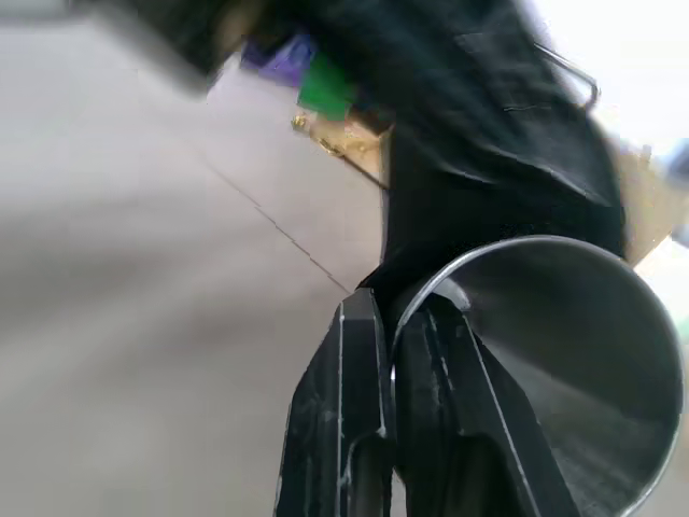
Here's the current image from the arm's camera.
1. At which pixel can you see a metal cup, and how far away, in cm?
[560, 355], 10 centimetres
